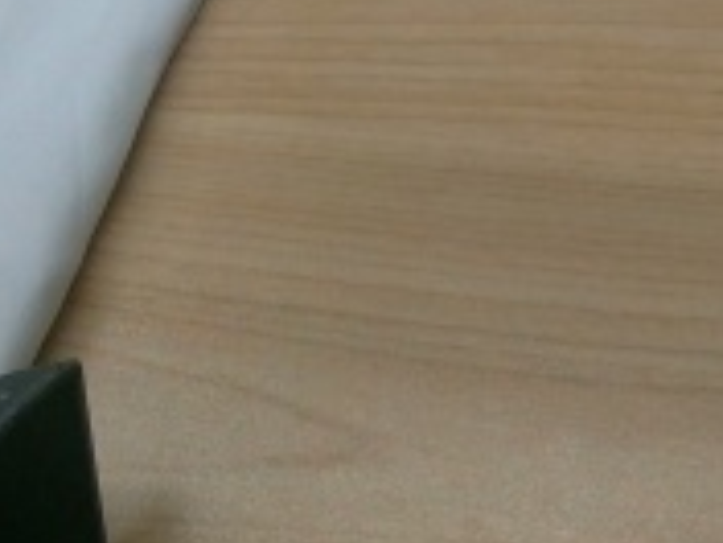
In this image, the depth of the spot at pixel x=162, y=364 is roughly 111 millimetres.
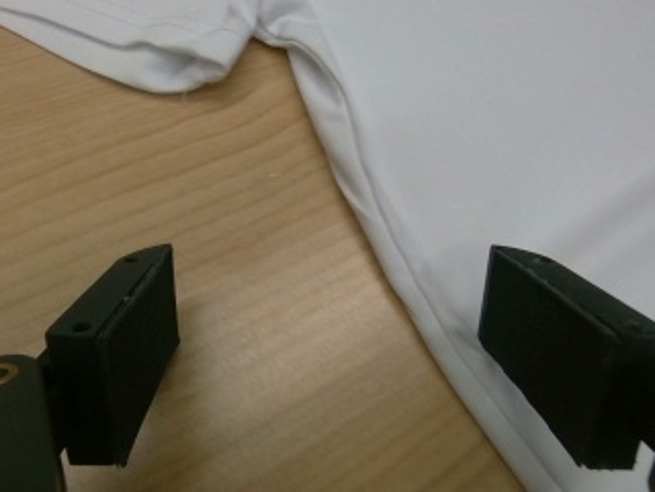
In this image, the depth of the spot at pixel x=107, y=408 is roughly 62 millimetres.
